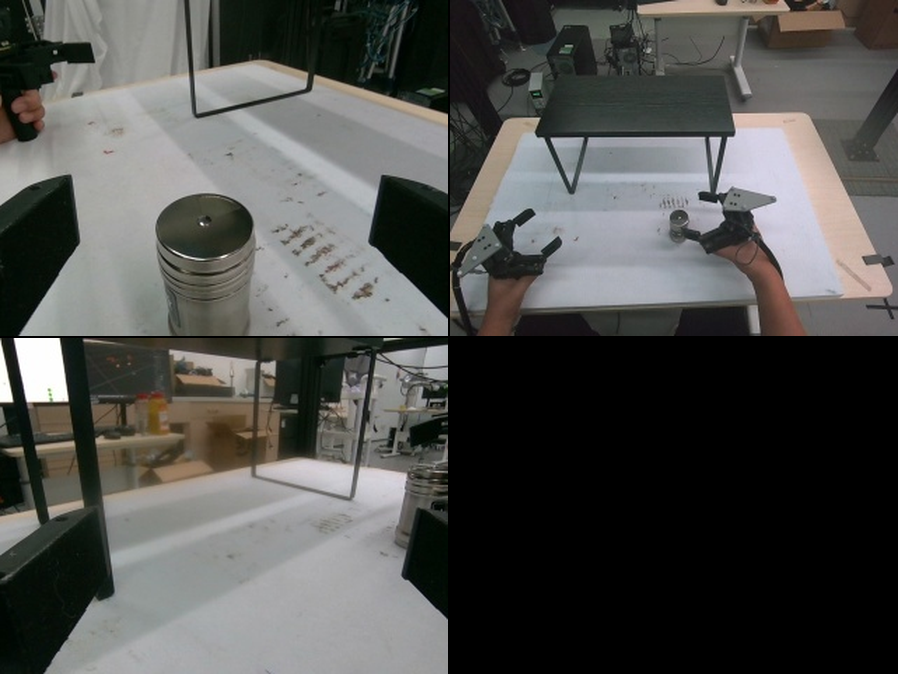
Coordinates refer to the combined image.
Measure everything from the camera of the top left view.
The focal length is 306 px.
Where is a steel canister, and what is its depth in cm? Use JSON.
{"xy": [205, 262], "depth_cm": 10.8}
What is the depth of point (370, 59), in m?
2.034
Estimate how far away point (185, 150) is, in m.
0.340
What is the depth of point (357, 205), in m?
0.245
